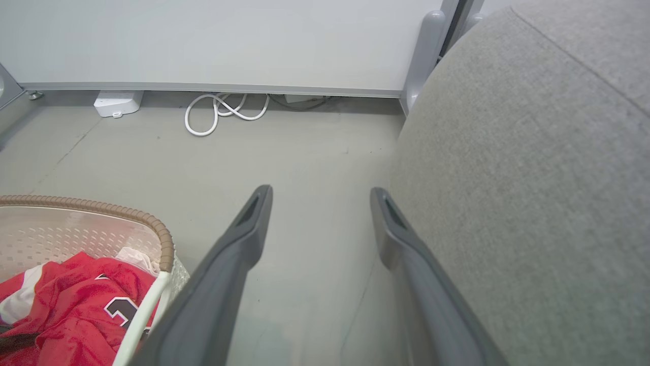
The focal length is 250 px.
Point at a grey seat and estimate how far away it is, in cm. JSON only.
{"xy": [520, 189], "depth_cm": 11.8}
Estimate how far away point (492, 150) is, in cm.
13.9
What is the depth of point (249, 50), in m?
0.491
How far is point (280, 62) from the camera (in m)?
0.509
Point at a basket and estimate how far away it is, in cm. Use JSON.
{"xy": [53, 226], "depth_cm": 29.1}
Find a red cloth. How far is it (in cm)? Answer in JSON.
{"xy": [89, 290], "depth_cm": 25.3}
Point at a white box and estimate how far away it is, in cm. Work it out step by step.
Pixel: (118, 102)
Opposite edges: (94, 104), (139, 104)
Span in pixels = 139 - 94 = 45 px
Physical span ~ 10.2 cm
Depth = focal length * physical span / span in pixels = 250 * 10.2 / 45 = 56.7 cm
